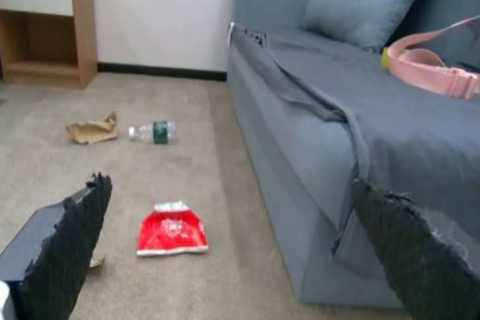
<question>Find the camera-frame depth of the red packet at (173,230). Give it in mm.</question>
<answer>684 millimeters.</answer>
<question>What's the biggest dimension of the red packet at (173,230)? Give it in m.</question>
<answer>0.150 meters.</answer>
